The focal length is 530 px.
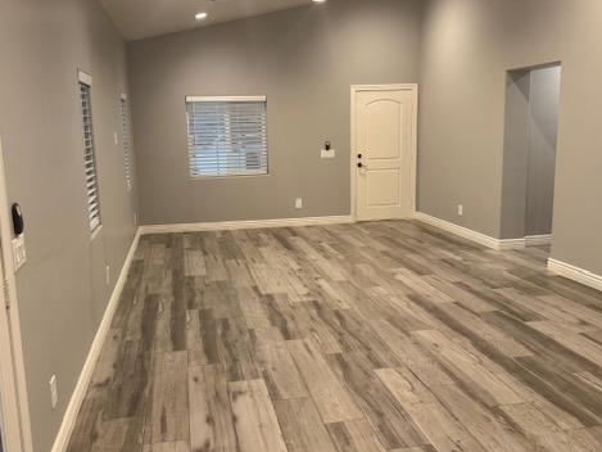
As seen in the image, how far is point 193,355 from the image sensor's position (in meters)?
3.66

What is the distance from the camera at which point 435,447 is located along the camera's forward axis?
257 cm

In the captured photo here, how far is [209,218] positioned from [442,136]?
3604 mm

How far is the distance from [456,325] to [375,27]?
17.5ft

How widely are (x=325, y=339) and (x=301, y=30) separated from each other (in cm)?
537

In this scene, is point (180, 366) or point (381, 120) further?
point (381, 120)

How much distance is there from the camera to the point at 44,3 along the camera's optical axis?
8.95 feet

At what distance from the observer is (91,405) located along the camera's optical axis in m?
3.01

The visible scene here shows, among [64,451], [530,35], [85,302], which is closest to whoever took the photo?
[64,451]

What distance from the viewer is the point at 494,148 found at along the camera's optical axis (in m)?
6.39

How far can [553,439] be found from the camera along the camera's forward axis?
8.59 feet

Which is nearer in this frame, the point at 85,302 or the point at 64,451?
the point at 64,451

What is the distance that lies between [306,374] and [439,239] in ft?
13.9

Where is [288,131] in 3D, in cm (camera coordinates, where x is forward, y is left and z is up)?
(799, 20, 142)

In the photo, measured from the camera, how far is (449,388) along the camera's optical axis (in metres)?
3.14

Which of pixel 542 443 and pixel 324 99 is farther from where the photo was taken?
pixel 324 99

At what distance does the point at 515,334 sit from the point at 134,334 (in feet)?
9.25

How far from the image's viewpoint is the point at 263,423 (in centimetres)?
281

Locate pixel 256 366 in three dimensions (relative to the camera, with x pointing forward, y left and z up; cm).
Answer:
(347, 29, -91)

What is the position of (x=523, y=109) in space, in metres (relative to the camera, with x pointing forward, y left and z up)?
(6.22, -2.56, 1.34)

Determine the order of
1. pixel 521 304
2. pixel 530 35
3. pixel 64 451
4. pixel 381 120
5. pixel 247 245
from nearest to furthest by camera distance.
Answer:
1. pixel 64 451
2. pixel 521 304
3. pixel 530 35
4. pixel 247 245
5. pixel 381 120

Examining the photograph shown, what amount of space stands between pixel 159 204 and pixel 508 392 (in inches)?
234

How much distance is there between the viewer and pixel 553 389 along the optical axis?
10.2 feet
